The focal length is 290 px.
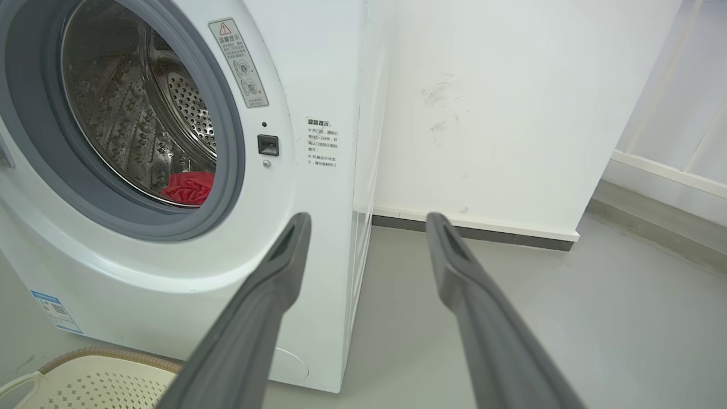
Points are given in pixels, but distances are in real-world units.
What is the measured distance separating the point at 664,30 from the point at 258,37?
945 mm

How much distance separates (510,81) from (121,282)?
0.959m

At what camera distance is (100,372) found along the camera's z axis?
1.474 feet

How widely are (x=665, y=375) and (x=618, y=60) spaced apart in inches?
29.99

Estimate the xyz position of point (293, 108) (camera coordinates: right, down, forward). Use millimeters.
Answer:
(-67, -92, 279)

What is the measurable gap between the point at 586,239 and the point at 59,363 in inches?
57.06

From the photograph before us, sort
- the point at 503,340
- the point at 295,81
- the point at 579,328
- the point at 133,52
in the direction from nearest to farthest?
the point at 503,340 → the point at 295,81 → the point at 133,52 → the point at 579,328

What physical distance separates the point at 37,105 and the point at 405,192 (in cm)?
84.9

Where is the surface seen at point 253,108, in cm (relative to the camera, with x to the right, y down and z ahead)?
(-11.6, -10.1, 30.6)

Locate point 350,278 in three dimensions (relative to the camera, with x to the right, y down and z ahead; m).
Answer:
(-0.018, 0.104, 0.413)

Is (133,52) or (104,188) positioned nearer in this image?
(104,188)

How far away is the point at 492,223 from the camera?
3.206 ft

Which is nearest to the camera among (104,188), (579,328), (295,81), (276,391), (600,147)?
(295,81)

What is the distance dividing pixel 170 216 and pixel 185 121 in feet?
1.384

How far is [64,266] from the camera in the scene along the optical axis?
18.14 inches

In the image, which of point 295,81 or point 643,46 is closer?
point 295,81

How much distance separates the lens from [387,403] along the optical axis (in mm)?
551

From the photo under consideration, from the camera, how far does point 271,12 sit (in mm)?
241

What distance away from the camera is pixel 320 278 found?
38.9cm

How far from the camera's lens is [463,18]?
28.37 inches

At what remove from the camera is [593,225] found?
3.769 feet

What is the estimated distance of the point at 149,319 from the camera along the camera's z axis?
499 millimetres

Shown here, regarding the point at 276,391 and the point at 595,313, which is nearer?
the point at 276,391
